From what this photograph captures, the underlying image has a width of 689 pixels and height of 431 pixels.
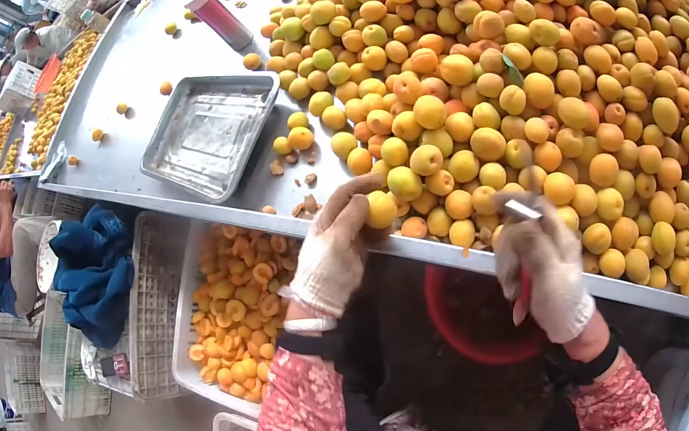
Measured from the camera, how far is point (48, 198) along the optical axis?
1426mm

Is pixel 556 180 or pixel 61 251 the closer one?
pixel 556 180

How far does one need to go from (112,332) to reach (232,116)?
62.1 centimetres

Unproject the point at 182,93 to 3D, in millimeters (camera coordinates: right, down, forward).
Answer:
(-379, -303, 697)

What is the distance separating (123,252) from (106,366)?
31.7 centimetres

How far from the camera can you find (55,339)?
1.07 m

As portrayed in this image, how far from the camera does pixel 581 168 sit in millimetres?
366

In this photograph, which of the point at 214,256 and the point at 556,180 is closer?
the point at 556,180

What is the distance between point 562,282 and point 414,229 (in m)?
0.23

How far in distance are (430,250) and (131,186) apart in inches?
29.08

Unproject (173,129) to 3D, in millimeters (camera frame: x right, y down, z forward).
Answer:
(-402, -215, 712)

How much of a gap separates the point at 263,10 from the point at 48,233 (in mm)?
1220

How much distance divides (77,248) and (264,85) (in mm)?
624

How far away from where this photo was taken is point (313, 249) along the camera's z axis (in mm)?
338

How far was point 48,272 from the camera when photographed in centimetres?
99.9

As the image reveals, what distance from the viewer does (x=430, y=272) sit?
0.57 m

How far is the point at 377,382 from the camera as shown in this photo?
2.449ft

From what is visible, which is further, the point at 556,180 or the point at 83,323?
the point at 83,323

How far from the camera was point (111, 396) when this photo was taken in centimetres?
105.9

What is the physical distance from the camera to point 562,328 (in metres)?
0.24

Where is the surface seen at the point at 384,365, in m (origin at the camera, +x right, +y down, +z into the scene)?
(0.103, 0.363, 0.762)
